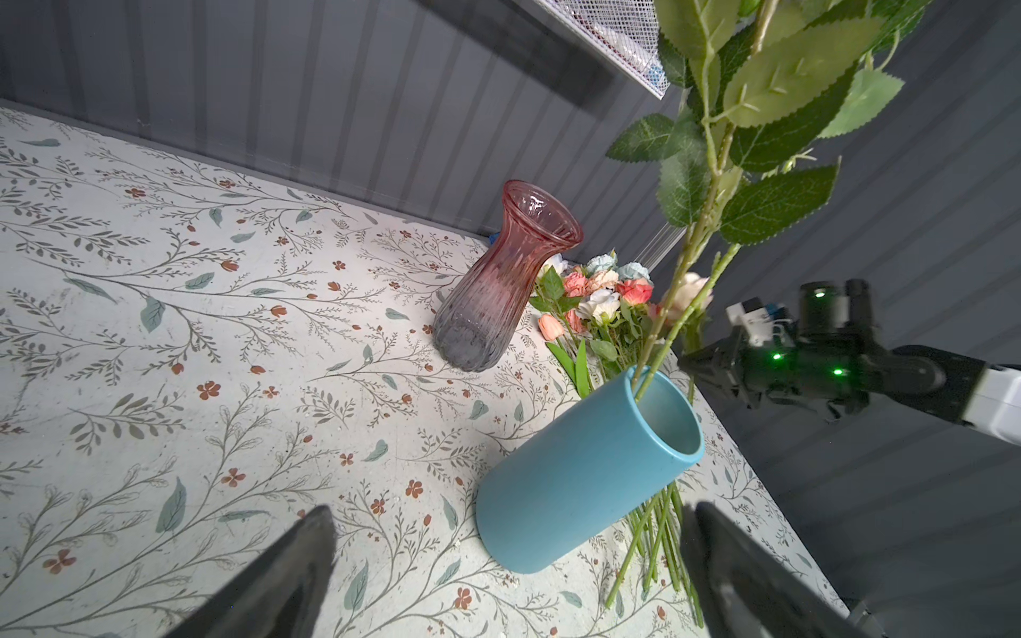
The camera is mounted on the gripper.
<question>How long is the blue vase from one end to the other? In cm, please. Tell me briefly.</question>
<answer>It's about 21.8 centimetres long.</answer>
<question>Which is nearest the camera out of the blue vase and the pink rose at (636, 288)? Tell me briefly.</question>
<answer>It looks like the blue vase is nearer.</answer>
